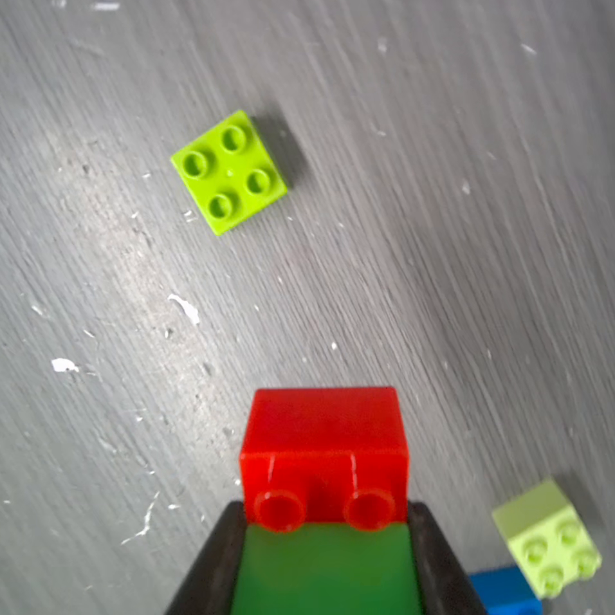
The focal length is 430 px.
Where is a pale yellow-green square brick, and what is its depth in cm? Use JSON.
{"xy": [538, 521], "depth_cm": 18.8}
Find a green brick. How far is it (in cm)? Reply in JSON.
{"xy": [233, 181], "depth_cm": 15.7}
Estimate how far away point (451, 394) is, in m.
0.193
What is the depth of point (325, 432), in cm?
8.0
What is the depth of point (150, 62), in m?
0.168
